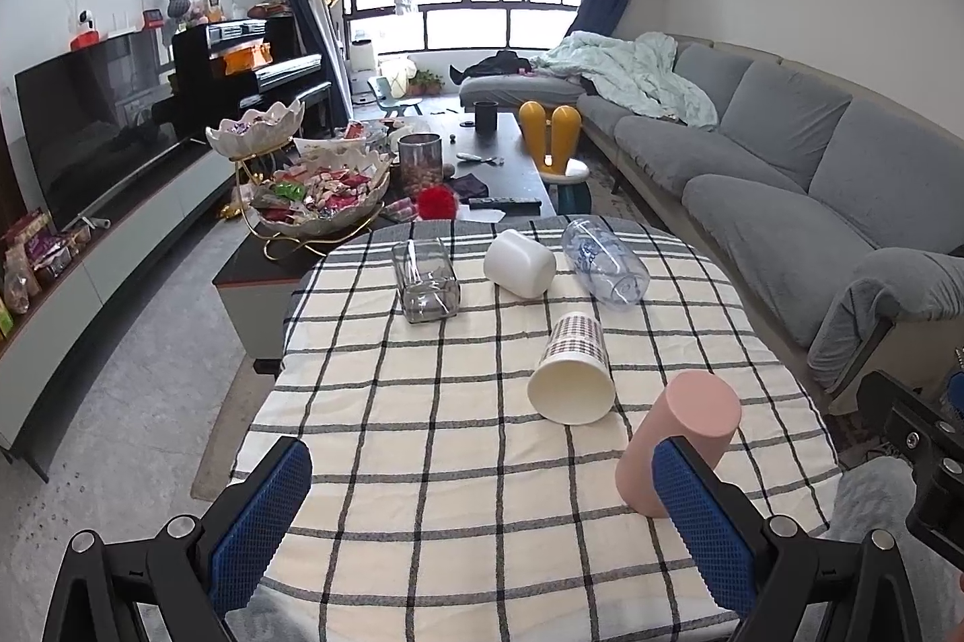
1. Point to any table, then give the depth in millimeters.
460,539, 278 mm
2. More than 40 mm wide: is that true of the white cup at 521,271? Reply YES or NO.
YES.
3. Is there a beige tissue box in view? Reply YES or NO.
NO.
